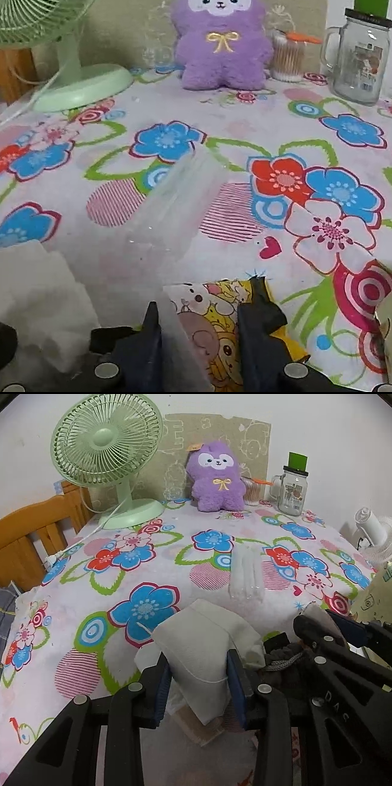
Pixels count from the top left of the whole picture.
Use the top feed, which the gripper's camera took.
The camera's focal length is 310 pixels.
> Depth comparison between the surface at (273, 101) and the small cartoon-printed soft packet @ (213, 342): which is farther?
The surface at (273, 101).
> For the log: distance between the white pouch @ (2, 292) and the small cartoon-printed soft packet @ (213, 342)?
9.7 cm.
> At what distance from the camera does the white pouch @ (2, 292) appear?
11.5 cm.
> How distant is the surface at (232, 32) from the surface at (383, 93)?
29.3 cm.
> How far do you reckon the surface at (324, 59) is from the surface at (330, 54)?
2.1 cm.
